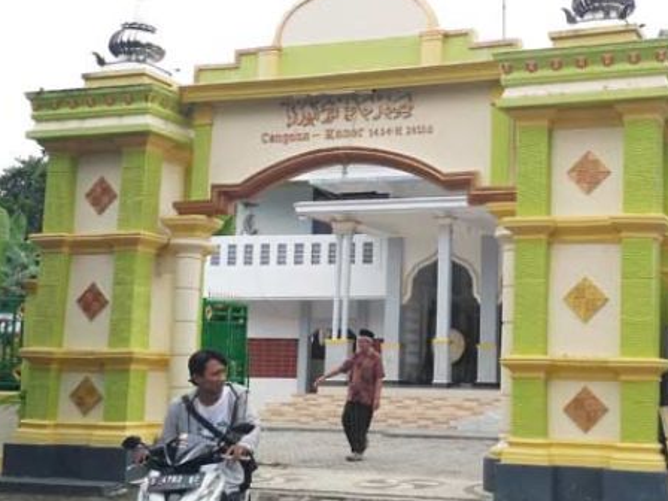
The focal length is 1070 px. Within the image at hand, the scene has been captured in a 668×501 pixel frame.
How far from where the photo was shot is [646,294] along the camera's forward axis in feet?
25.0

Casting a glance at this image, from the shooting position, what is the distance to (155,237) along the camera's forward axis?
9.52 meters

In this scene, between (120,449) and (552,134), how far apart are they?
4.48m

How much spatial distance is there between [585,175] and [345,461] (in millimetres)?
5084

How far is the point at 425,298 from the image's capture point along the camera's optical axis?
23597 mm

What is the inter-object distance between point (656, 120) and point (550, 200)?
983mm

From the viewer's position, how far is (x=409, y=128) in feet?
29.3

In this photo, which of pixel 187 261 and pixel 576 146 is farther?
pixel 187 261

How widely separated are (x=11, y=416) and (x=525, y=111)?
5614mm

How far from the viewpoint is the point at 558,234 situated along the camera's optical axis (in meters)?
8.05

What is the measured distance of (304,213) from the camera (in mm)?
21450

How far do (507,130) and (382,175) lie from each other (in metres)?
12.9

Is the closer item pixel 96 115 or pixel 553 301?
pixel 553 301

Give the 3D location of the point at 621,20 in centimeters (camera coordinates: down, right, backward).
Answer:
(-178, 222, -812)

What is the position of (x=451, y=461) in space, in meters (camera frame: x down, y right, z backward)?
(2.49, 1.38, -12.59)

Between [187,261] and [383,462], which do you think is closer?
[187,261]

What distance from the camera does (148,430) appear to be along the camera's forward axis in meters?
9.47

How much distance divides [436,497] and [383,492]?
0.49 metres

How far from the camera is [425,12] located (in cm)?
894

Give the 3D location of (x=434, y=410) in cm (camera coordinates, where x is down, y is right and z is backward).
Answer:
(284, 179, -1891)

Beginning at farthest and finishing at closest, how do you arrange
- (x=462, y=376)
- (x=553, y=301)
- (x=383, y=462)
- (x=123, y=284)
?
(x=462, y=376), (x=383, y=462), (x=123, y=284), (x=553, y=301)

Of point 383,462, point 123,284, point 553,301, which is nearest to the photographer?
point 553,301

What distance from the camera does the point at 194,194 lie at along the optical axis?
9.73m
